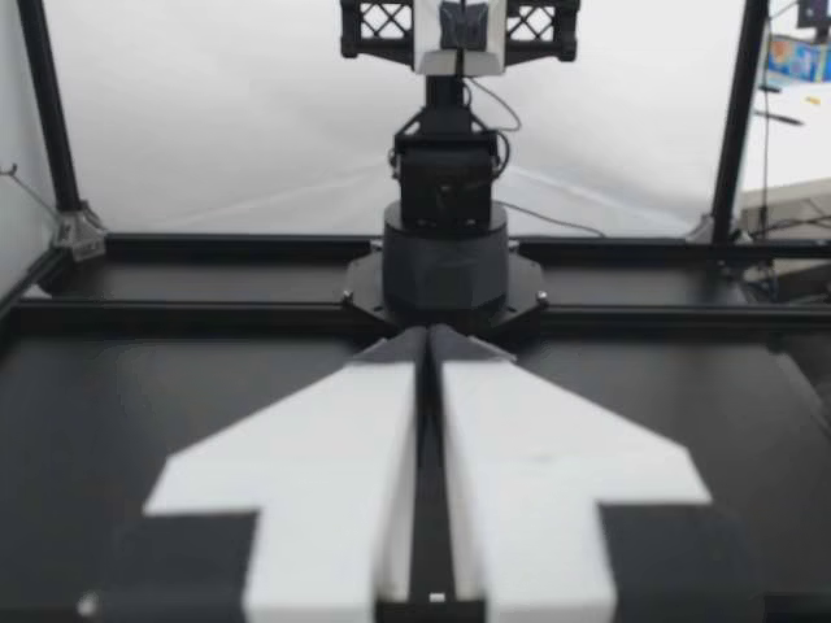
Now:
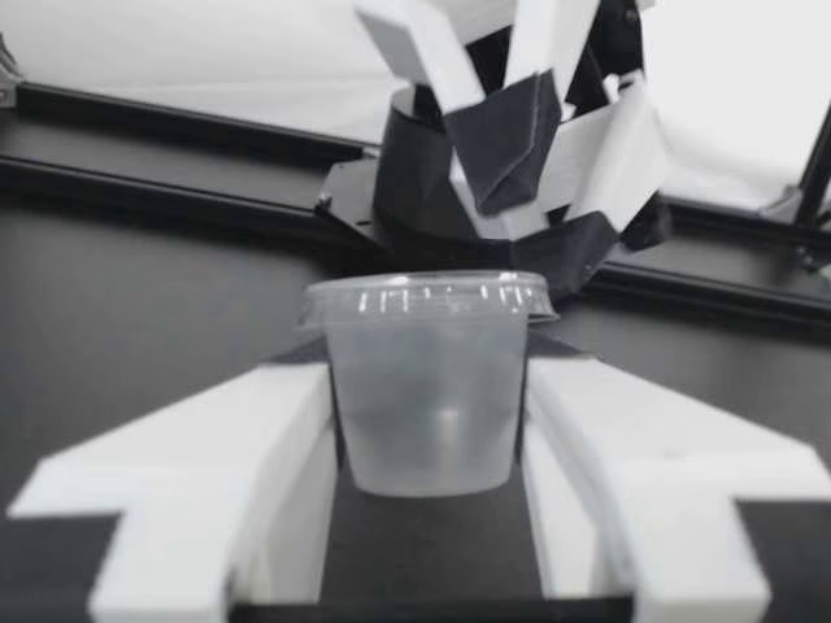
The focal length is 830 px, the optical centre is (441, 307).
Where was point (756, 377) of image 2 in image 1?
[672, 376]
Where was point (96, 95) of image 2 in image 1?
[163, 234]
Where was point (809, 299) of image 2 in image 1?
[716, 308]
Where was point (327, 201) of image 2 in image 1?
[350, 296]
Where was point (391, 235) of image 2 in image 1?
[399, 315]
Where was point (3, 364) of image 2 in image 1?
[160, 452]
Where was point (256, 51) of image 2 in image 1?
[274, 170]
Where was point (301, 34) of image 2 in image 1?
[307, 150]
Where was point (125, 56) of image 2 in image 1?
[175, 194]
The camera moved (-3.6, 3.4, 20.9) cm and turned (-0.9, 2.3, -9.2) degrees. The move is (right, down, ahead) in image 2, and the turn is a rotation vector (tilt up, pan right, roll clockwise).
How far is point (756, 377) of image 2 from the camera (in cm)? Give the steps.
In image 1: (672, 376)
Lens distortion: small
Corrected for the turn = (672, 376) rotated by (0.9, -2.3, 9.2) degrees = (624, 395)
Disparity in x = 624 − 756 = -132 px
Pixels from centre = 624 − 441 = 183 px
Depth = (focal length × move right − pixels from centre × move ahead) ÷ disparity = (830 × (-3.6) − 183 × 20.9) ÷ (-132) = (-2988 − 3824.7) ÷ (-132) = -6812.7 ÷ (-132) = 51.6 cm
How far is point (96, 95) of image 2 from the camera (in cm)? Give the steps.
In image 1: (163, 234)
Lens distortion: small
Corrected for the turn = (163, 234) rotated by (0.9, -2.3, 9.2) degrees = (142, 173)
Disparity in y = 173 − 95 = 78 px
Pixels from centre = 173 − 307 = -134 px
Depth = (focal length × move down − pixels from centre × move ahead) ÷ disparity = (830 × 3.4 − (-134) × 20.9) ÷ 78 = (2822 − (-2800.6)) ÷ 78 = 5622.6 ÷ 78 = 72.1 cm
